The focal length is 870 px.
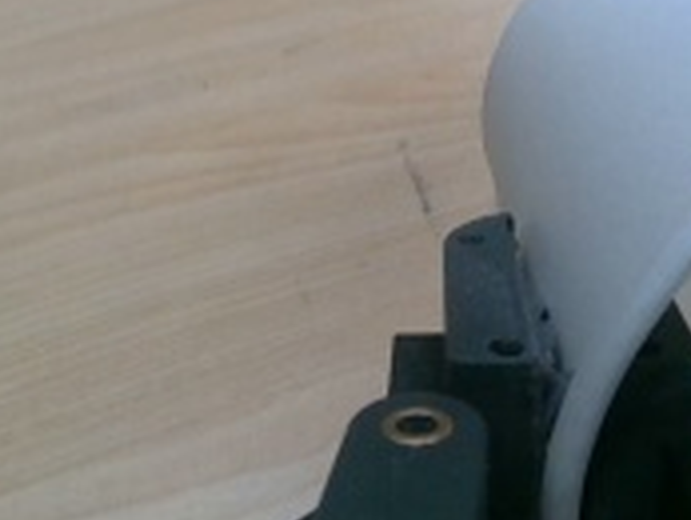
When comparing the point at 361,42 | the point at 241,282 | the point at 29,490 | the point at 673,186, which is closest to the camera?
the point at 673,186

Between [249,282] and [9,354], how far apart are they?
68mm

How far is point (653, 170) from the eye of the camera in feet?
0.255

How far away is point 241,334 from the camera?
0.820 feet

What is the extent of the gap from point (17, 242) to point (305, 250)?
88 millimetres

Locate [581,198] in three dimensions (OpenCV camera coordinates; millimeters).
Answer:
(25, -7, 91)

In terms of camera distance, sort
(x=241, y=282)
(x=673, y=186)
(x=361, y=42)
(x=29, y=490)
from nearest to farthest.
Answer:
(x=673, y=186) < (x=29, y=490) < (x=241, y=282) < (x=361, y=42)

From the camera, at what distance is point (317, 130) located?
28.9cm

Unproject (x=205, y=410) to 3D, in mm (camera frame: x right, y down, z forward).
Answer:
(-37, 40, 239)

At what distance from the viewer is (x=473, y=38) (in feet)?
1.000

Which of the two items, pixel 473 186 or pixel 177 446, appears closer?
pixel 177 446

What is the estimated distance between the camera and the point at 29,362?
0.826ft

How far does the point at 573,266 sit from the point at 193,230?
198 mm

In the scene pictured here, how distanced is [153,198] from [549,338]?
8.31 inches

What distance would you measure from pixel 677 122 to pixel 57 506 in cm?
19.7

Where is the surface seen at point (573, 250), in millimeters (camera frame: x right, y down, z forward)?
(24, -1, 87)

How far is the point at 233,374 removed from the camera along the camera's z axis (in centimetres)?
24.4

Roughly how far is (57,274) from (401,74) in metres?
0.128

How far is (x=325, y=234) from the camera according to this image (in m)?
0.266

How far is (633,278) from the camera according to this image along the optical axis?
0.072 m

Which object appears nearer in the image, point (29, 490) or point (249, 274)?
point (29, 490)

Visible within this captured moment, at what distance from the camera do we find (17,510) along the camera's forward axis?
0.229 metres

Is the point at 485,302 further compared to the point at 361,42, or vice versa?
the point at 361,42
